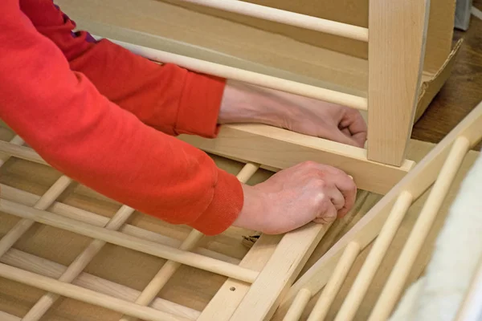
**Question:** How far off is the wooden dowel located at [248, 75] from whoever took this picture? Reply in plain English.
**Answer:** The camera is 1.019 meters from the wooden dowel located at [248, 75].

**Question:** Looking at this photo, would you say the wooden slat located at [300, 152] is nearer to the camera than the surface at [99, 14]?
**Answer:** yes

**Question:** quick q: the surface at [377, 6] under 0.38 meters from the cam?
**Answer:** no

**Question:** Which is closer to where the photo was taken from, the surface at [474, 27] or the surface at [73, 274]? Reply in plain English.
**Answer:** The surface at [73, 274] is in front.

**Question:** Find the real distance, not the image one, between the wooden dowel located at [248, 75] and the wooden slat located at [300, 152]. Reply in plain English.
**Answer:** The distance is about 0.115 meters.

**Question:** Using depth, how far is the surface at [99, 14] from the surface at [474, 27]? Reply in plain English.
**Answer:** Just about 0.560 meters.

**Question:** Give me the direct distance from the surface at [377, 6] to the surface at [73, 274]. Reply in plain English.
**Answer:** roughly 0.436 meters

